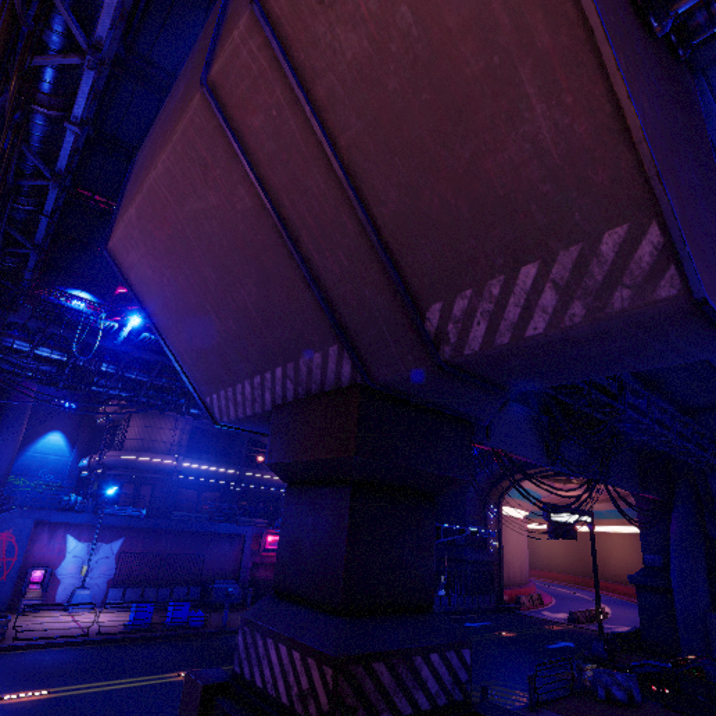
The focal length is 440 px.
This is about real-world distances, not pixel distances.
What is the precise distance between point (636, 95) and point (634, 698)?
21091mm

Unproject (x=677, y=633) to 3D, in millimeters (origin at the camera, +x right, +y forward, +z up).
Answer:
(17940, 24843, -15474)

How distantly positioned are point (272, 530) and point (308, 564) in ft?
82.3

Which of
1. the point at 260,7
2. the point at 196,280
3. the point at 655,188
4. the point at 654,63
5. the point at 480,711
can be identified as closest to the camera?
the point at 655,188

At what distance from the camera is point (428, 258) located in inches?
210

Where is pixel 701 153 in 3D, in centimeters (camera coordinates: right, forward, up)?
(425, 556, 253)

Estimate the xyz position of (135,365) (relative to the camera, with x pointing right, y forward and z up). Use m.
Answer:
(-11.12, 22.08, -0.39)

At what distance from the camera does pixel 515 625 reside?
30708mm

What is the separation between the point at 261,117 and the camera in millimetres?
5854

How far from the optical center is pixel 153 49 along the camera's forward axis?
14298 mm

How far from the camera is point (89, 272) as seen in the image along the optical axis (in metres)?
28.6

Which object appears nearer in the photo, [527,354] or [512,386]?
[527,354]

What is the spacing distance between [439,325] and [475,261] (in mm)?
996

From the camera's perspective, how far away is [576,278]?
442 cm

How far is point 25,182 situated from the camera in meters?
12.9

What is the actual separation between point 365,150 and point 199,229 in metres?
3.92

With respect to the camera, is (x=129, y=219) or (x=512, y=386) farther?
(x=129, y=219)

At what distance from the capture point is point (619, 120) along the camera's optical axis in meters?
3.66

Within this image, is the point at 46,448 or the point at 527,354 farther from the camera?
the point at 46,448

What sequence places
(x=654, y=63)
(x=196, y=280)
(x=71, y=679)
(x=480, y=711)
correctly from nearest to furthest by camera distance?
(x=654, y=63) < (x=480, y=711) < (x=196, y=280) < (x=71, y=679)

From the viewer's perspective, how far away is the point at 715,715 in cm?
1660

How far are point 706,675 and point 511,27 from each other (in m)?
23.2

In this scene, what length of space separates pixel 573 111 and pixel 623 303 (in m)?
1.78
